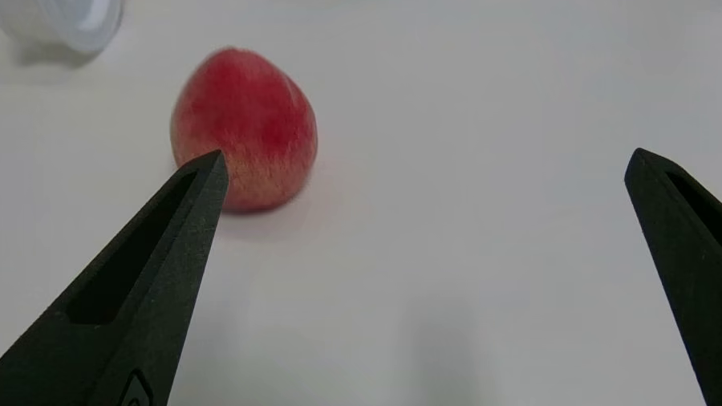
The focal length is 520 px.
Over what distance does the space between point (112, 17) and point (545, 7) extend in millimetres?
345

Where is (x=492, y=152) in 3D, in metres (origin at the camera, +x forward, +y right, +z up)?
(0.314, 0.081, 0.031)

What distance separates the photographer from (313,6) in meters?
0.423

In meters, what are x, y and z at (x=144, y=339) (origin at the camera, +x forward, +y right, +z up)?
(0.078, -0.032, -0.020)

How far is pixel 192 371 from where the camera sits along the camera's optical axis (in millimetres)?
221

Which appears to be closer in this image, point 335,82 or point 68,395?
point 68,395

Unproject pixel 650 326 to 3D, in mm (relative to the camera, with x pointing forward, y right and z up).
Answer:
(238, 135, -57)

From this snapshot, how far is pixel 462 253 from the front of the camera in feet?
0.866

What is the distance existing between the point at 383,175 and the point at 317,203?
4.3 cm

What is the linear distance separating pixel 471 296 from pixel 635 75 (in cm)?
24.0

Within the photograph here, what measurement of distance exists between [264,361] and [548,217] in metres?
0.165

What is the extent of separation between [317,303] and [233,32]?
0.804ft

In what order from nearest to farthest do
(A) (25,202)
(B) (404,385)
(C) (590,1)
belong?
(B) (404,385) → (A) (25,202) → (C) (590,1)

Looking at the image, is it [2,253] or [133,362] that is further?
[2,253]

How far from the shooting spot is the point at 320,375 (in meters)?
0.221

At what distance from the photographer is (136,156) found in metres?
0.305

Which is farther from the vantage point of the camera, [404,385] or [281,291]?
[281,291]

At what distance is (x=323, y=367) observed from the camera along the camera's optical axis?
0.734ft

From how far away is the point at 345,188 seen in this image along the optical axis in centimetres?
29.2

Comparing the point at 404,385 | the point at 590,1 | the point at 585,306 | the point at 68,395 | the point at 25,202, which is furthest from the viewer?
the point at 590,1

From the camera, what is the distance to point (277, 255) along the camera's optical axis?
26.1 cm

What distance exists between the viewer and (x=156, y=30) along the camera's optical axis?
0.394 m

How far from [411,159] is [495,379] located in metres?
0.136
